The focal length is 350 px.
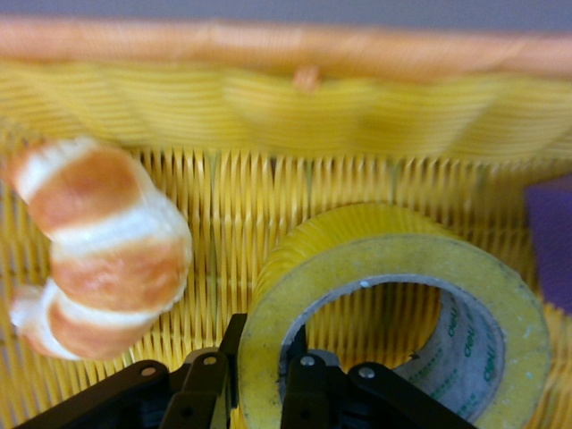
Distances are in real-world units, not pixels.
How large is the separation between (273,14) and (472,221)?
13.9 cm

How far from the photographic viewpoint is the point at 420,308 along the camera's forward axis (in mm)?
183

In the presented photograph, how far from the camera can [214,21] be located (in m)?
0.101

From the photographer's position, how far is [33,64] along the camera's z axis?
110 millimetres

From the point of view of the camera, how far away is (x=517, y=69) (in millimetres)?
105

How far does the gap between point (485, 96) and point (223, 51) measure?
3.43 inches

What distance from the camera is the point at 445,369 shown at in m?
0.158

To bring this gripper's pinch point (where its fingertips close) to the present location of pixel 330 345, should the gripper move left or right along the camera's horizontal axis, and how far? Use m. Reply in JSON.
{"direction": "right", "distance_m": 0.033}

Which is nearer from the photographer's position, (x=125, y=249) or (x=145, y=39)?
(x=145, y=39)

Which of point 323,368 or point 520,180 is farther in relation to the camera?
point 520,180

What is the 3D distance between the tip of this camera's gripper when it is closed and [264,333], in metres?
0.048

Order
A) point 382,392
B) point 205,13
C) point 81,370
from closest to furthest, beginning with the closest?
1. point 382,392
2. point 205,13
3. point 81,370

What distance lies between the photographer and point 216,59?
0.106 metres

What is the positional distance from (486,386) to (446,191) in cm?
8.7

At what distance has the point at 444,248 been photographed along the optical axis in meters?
0.111

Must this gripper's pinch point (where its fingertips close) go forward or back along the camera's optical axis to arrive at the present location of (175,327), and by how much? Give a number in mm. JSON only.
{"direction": "forward", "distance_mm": 19}

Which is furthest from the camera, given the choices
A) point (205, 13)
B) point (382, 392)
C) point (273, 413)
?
point (205, 13)

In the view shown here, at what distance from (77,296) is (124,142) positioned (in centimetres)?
6.8

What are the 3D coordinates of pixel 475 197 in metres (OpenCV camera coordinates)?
(0.092, -0.010, 0.170)

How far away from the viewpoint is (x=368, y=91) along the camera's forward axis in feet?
0.379

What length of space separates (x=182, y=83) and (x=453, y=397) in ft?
0.532

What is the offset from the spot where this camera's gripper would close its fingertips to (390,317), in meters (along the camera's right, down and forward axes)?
(0.064, -0.009, 0.021)

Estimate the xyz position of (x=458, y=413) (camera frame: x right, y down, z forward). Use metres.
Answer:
(0.067, 0.078, 0.136)

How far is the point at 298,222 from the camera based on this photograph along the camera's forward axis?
174 millimetres

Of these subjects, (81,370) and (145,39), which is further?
(81,370)

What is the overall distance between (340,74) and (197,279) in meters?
0.122

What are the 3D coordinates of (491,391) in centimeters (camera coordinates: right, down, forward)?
(7.5, 6.4, 12.7)
